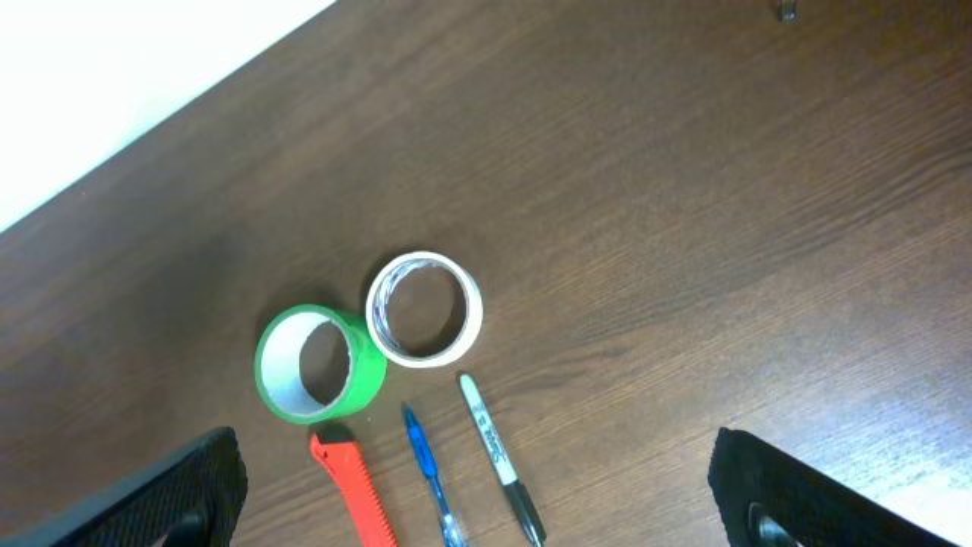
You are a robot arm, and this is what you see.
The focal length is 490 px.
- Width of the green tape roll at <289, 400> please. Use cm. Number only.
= 9.5
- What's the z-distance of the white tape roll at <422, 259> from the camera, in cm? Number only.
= 39.4
